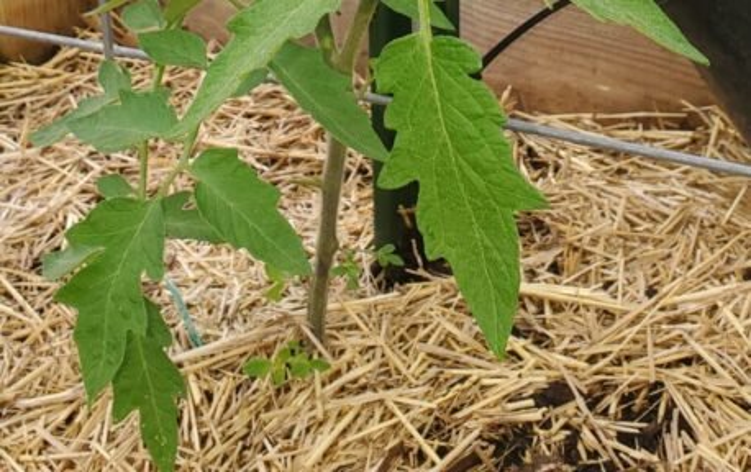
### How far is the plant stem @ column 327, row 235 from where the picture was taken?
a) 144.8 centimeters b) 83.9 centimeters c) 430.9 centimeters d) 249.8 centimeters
b

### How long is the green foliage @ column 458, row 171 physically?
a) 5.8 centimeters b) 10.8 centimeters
b

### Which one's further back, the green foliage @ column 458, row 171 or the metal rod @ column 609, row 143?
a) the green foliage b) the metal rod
b

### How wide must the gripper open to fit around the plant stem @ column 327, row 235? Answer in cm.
0.8 centimeters

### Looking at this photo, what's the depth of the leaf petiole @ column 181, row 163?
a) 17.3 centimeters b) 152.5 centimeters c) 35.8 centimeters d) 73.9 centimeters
d

